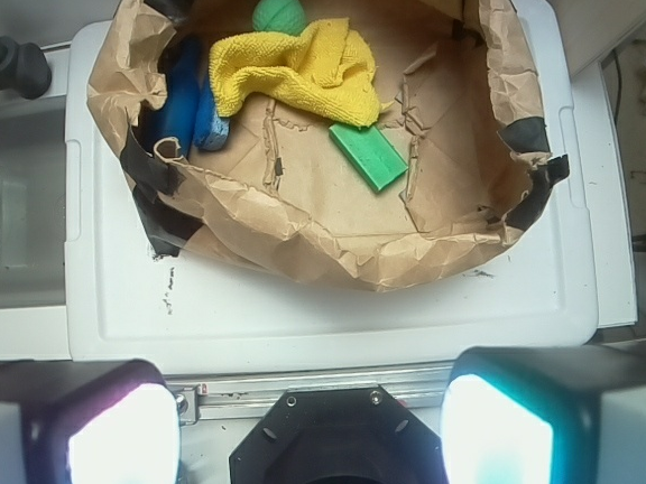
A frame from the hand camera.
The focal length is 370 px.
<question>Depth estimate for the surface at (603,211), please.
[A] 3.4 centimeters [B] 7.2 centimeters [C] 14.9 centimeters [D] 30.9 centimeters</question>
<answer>D</answer>
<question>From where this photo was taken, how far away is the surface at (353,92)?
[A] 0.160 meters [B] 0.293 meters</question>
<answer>B</answer>
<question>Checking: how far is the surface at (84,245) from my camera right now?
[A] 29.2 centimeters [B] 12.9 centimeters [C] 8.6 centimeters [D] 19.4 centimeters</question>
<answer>A</answer>
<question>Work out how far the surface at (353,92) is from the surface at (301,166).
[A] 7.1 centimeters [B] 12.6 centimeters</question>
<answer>A</answer>
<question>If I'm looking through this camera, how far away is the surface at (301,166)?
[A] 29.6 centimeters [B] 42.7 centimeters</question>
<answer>A</answer>
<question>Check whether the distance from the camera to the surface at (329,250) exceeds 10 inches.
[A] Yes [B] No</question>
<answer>B</answer>
